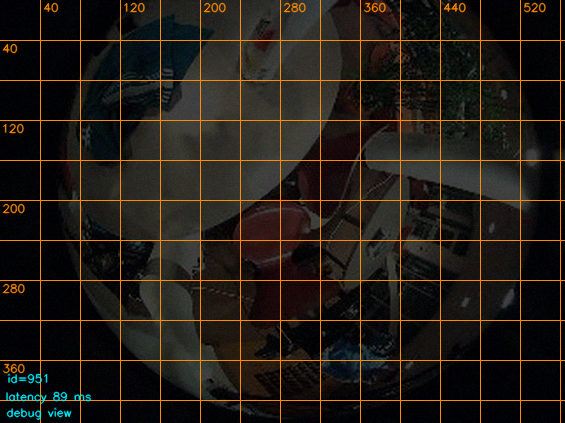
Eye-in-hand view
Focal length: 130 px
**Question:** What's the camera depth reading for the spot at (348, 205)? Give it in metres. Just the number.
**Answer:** 2.21

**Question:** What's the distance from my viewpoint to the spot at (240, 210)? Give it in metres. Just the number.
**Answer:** 0.25

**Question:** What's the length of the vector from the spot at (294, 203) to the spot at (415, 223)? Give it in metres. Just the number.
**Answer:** 3.57

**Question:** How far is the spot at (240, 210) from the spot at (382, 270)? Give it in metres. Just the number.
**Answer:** 3.77

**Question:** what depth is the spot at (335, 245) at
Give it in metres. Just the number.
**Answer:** 2.22

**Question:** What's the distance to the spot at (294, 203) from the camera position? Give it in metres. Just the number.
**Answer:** 0.82

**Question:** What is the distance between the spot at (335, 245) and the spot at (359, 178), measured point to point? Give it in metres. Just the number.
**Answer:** 1.29

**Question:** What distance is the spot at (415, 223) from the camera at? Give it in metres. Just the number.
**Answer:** 2.57

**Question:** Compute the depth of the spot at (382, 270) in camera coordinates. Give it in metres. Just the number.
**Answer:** 2.47

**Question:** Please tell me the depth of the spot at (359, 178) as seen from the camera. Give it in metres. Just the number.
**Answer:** 2.23

